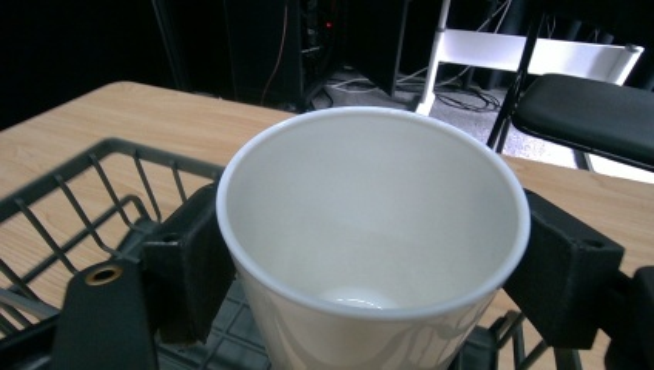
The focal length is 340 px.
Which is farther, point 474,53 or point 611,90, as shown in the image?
point 474,53

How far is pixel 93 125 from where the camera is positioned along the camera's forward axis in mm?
404

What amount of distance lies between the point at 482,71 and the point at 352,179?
210.8 cm

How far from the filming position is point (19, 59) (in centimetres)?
95.9

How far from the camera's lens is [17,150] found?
36.2cm

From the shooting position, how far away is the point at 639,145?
688mm

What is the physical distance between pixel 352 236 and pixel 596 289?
0.247 ft

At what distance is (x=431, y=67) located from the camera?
1630mm

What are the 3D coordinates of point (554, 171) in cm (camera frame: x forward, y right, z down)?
(34.4, 23.6, -1.3)

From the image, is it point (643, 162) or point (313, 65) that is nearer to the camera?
point (643, 162)

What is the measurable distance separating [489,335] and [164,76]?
1547 mm

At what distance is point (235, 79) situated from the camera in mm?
1543

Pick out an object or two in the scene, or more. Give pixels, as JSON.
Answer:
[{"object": "white paper cup", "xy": [370, 232]}]

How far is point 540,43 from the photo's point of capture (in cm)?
142.3

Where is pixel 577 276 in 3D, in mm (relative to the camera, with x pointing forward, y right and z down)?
(64, 49, 18)

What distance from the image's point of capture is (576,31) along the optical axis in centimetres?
158.9

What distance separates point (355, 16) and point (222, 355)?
6.612ft

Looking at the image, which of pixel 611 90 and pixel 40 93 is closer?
pixel 611 90
